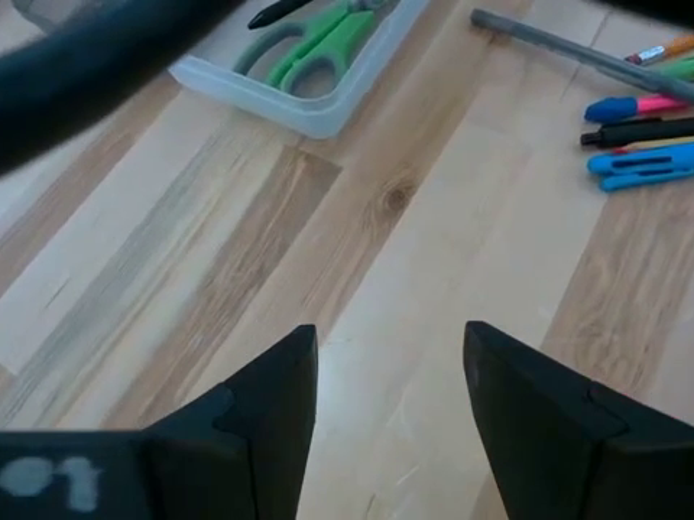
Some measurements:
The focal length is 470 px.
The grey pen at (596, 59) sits 0.26m from the camera.
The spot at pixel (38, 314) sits 0.25m from the camera.
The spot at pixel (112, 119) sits 0.31m from the camera.
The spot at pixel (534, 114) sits 0.26m from the camera.
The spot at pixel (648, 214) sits 0.23m from the camera.
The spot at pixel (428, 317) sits 0.22m from the camera.
